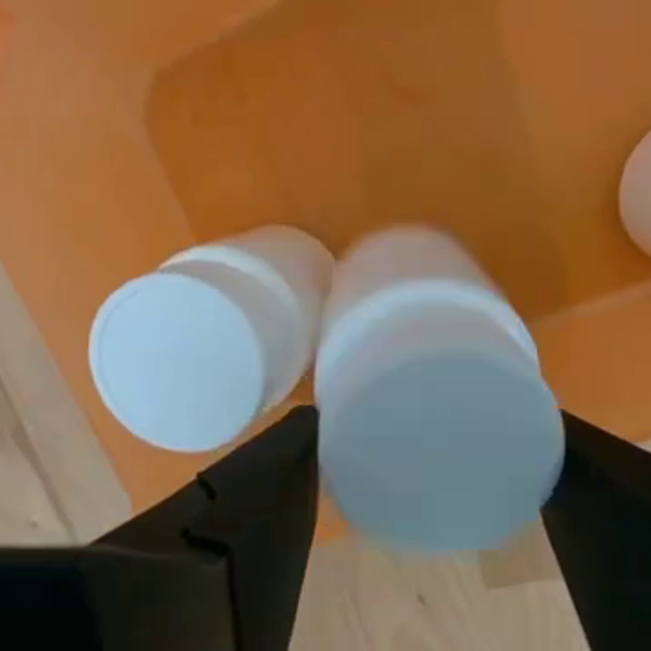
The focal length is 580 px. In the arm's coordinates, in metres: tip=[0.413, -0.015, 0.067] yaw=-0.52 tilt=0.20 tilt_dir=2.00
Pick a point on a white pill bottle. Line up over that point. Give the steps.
White pill bottle: pixel (427, 407)
Where the gripper would land: (422, 427)
Offset right in the image ~ 0.003 m
Offset up in the image ~ 0.013 m
Image right, in the arm's axes = (cos(yaw), sin(yaw)) = (cos(-0.52), sin(-0.52)) = (0.868, -0.497)
Image up, in the arm's axes = (-sin(yaw), cos(yaw)) = (0.497, 0.868)
Move = offset right * image right + offset up * image up = 0.003 * (0.868, -0.497) + 0.013 * (0.497, 0.868) = (0.009, 0.010) m
Target = tip + move = (0.413, -0.015) + (0.009, 0.010) = (0.422, -0.005) m
Length of the move = sqrt(0.009**2 + 0.010**2) = 0.013 m
Lined up before the move (within 0.02 m)? 0.013 < 0.02, so yes
